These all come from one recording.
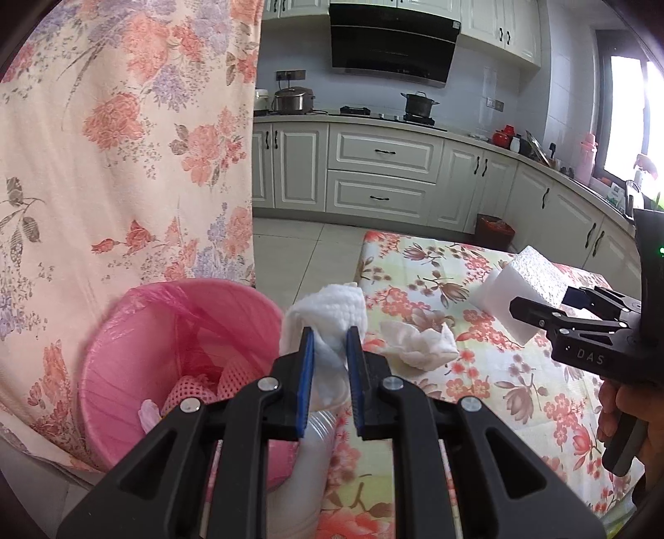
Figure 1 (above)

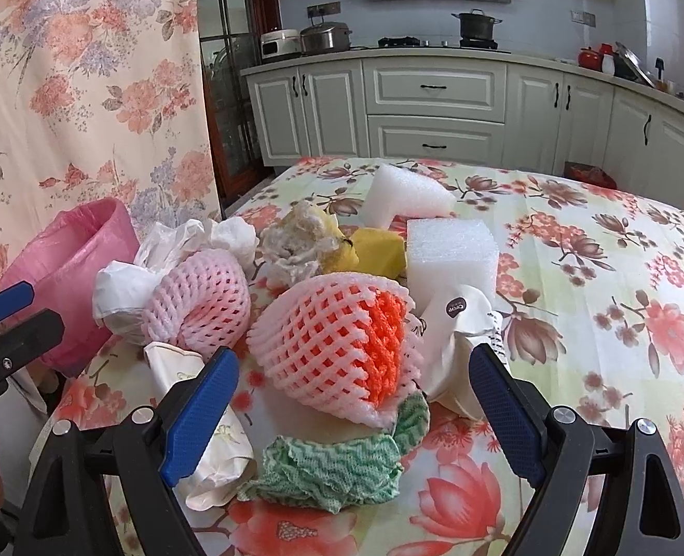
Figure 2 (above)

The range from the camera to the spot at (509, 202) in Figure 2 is 0.4 m.
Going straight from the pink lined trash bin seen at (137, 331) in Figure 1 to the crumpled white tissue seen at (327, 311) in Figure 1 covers 0.3 m.
